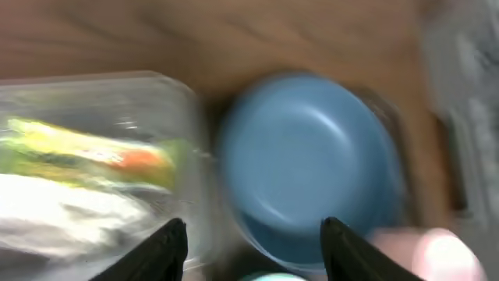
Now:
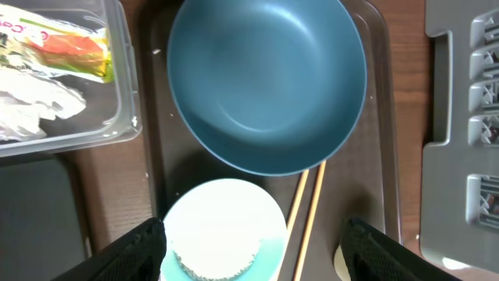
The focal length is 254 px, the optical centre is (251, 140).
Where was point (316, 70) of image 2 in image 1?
[341, 155]
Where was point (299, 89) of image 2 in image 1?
[328, 173]
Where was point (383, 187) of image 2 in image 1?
hidden
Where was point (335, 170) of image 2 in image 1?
hidden
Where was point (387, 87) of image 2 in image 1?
[406, 163]
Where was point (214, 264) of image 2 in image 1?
out of view
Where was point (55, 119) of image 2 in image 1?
[118, 227]
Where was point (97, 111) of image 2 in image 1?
[154, 213]
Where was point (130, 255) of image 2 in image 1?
on the gripper
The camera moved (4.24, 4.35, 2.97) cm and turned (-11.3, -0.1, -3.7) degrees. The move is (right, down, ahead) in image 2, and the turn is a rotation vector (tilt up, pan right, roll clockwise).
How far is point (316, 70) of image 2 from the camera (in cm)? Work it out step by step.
In image 1: (341, 155)
Lens distortion: small
Without the rotation = (341, 155) rotated by (11.3, 0.1, 3.7) degrees = (342, 111)
Parallax in y = 111 - 70 = 41 px
Pixels from centre = 111 - 140 = -29 px
Depth = (focal length * move down - pixels from centre * move ahead) / parallax = (254 * 4.35 - (-29) * 2.97) / 41 = (1104.9 - (-86.13)) / 41 = 1191.03 / 41 = 29.0 cm
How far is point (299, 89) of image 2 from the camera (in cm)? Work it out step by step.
In image 1: (328, 173)
Lens distortion: small
Without the rotation = (328, 173) rotated by (11.3, 0.1, 3.7) degrees = (327, 128)
Parallax in y = 128 - 89 = 39 px
Pixels from centre = 128 - 140 = -12 px
Depth = (focal length * move down - pixels from centre * move ahead) / parallax = (254 * 4.35 - (-12) * 2.97) / 39 = (1104.9 - (-35.64)) / 39 = 1140.54 / 39 = 29.2 cm
